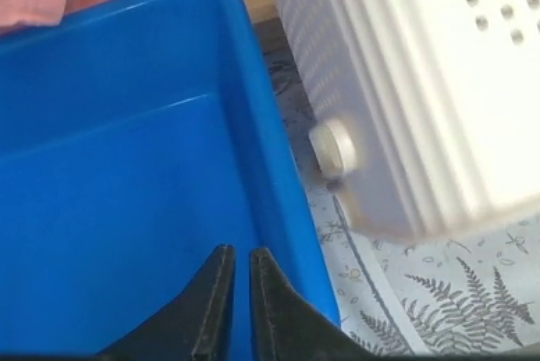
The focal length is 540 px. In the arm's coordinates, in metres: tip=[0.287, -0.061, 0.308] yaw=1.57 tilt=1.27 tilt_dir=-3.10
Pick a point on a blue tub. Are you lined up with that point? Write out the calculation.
Blue tub: pixel (18, 194)
Spot straight below the gripper: (301, 355)
Offset right in the image ~ -0.260 m
Offset up in the image ~ 0.148 m
Image right, in the arm's axes = (cos(yaw), sin(yaw)) = (cos(1.57), sin(1.57)) = (0.001, 1.000)
Image up, in the arm's axes = (-sin(yaw), cos(yaw)) = (-1.000, 0.001)
Move = offset right * image right + offset up * image up = -0.260 * (0.001, 1.000) + 0.148 * (-1.000, 0.001) = (-0.148, -0.260) m
New position = tip + move = (0.287, -0.061) + (-0.148, -0.260) = (0.139, -0.321) m
Distance to move = sqrt((-0.148)**2 + (-0.260)**2) = 0.299 m
Lined up (within 0.02 m)? 0.299 >= 0.02, so no
